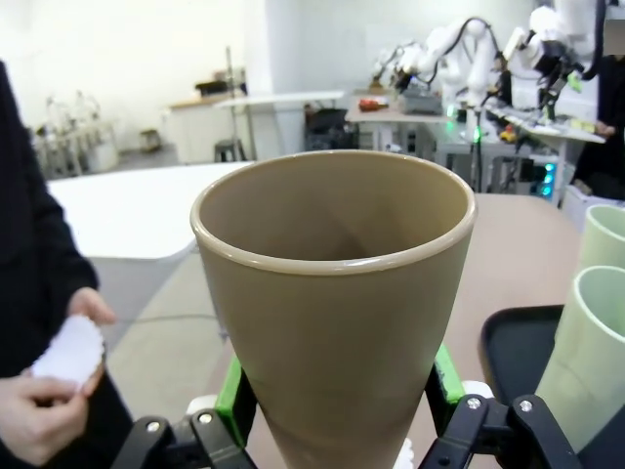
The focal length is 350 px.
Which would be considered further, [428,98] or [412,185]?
[428,98]

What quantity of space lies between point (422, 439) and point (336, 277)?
273 mm

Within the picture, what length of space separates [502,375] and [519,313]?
100mm

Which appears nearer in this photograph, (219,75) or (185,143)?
(185,143)

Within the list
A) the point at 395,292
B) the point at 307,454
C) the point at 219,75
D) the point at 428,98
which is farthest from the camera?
the point at 219,75

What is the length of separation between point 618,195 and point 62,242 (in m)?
2.486

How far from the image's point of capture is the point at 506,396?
287 millimetres

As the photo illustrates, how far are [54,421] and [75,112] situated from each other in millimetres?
5210

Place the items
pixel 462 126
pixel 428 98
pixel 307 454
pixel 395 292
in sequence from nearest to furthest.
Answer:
pixel 395 292 < pixel 307 454 < pixel 428 98 < pixel 462 126

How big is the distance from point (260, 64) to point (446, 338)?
3304 millimetres

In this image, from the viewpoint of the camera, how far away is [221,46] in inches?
155.19

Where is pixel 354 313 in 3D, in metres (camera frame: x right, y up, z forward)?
(0.008, -0.014, 0.069)

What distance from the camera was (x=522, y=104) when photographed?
6.115 feet

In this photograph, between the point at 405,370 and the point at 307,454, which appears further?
the point at 307,454

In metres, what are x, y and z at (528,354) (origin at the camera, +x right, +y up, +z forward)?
(0.239, -0.125, 0.328)

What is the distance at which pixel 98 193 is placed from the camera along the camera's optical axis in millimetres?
937

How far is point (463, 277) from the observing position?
0.470m

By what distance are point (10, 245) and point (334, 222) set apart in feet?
1.205

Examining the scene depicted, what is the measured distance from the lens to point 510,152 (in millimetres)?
1773

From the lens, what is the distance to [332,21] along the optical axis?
3991 mm

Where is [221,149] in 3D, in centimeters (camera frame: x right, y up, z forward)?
(-88.7, 89.7, 336.0)

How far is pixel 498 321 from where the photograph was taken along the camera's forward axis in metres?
0.372

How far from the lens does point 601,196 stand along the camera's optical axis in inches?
65.20
